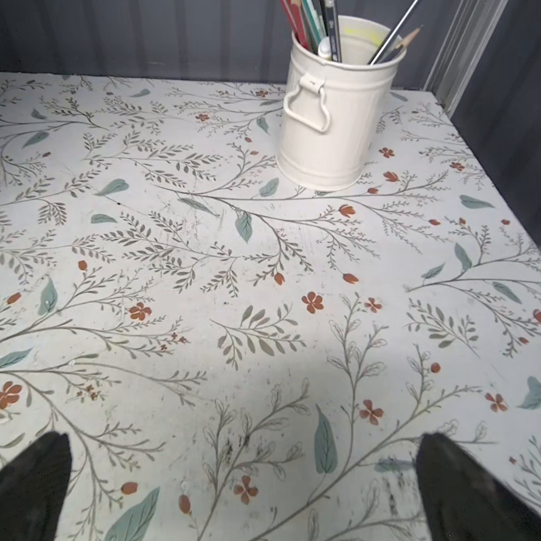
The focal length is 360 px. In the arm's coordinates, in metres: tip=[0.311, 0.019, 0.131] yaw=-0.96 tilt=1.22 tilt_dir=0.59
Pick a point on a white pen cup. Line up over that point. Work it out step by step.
White pen cup: pixel (332, 120)
Where the gripper would land: (227, 526)
Error right in the image ~ 0.077 m
Error up in the image ~ 0.245 m
Image right, in the arm's axes = (cos(yaw), sin(yaw)) = (cos(-0.96), sin(-0.96)) = (0.574, -0.819)
Image up, in the arm's axes = (-sin(yaw), cos(yaw)) = (0.819, 0.574)
Move = error right * image right + error up * image up = 0.077 * (0.574, -0.819) + 0.245 * (0.819, 0.574) = (0.245, 0.078) m
Goal = tip + move = (0.311, 0.019) + (0.245, 0.078) = (0.556, 0.097) m
Distance to move = sqrt(0.245**2 + 0.078**2) = 0.257 m
Already lined up (within 0.02 m)? 0.257 >= 0.02, so no
